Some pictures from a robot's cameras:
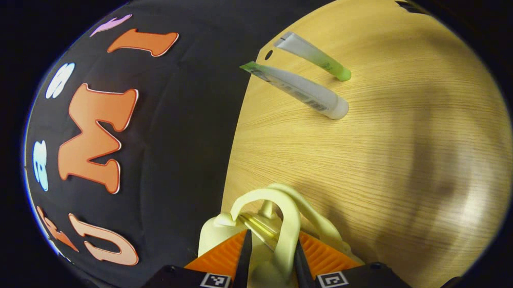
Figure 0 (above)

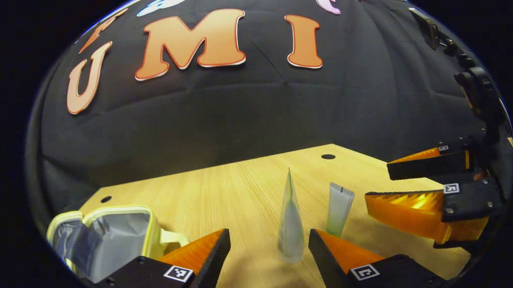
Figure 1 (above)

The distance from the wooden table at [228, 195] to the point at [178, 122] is 33 cm.
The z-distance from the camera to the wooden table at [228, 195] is 41 cm.
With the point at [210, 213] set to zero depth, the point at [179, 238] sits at -13 cm.
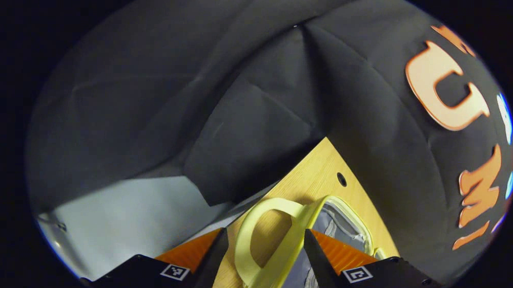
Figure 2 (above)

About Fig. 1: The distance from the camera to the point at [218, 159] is 62 cm.
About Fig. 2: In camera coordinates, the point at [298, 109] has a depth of 62 cm.
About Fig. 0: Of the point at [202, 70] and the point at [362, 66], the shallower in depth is the point at [362, 66].
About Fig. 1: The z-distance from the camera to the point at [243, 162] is 63 cm.
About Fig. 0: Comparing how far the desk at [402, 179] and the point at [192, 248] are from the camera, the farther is the point at [192, 248].
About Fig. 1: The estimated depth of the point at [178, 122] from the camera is 52 cm.
